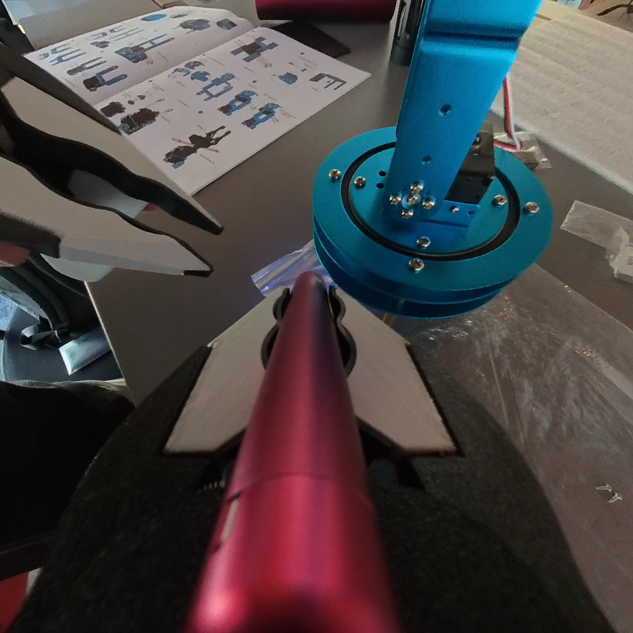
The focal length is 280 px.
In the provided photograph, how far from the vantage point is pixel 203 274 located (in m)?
0.16

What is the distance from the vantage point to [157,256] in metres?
0.14

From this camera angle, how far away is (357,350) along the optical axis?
9.2cm

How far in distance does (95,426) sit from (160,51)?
481 mm

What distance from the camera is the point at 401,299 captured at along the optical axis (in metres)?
0.14

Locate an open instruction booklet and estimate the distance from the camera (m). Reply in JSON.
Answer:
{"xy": [197, 95], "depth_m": 0.330}

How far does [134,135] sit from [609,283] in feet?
1.50

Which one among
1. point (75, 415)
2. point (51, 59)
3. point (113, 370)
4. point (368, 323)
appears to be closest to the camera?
point (368, 323)

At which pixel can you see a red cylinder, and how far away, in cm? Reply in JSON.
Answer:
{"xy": [321, 3], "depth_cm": 39.5}

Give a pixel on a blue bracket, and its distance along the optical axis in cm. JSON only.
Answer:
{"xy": [457, 95], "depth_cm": 8.6}

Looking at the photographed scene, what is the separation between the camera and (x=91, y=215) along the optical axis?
0.12m

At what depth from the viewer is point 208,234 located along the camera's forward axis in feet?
0.77

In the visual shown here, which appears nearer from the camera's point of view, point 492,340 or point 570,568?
point 570,568

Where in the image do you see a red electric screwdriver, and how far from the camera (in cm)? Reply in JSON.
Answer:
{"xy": [300, 434], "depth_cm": 5.2}

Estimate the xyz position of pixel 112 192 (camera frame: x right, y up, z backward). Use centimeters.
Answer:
(-11.4, 6.8, -15.2)

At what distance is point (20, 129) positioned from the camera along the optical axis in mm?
115

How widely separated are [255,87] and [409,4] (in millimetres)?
197

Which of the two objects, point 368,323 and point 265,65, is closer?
point 368,323

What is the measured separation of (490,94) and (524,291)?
162 mm

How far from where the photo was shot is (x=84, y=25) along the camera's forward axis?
1.23m

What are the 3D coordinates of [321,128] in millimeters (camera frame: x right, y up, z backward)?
(5, 204, -301)
